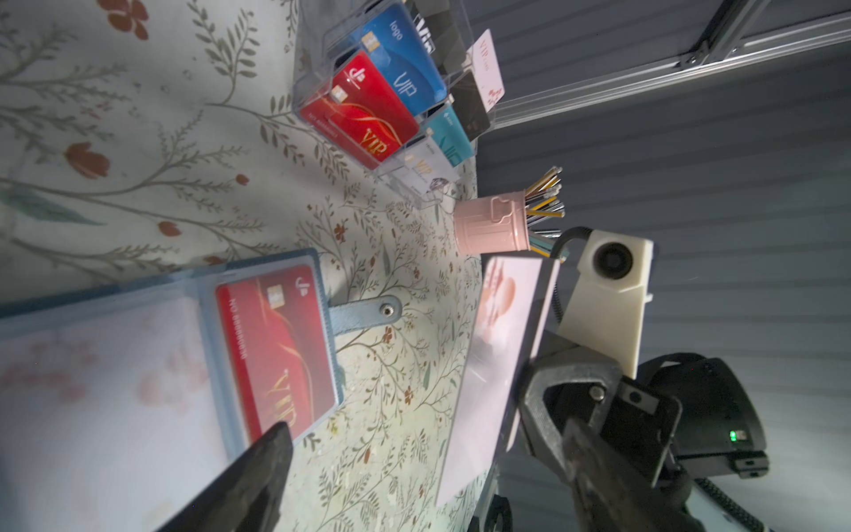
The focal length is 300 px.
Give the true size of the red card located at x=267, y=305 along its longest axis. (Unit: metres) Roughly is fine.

0.09 m

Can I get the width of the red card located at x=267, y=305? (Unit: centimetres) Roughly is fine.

5 cm

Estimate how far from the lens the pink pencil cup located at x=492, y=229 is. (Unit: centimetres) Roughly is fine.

48 cm

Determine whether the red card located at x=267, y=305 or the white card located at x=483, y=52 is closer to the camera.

the red card

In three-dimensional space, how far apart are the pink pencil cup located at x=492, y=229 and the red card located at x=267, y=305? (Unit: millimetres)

379 mm

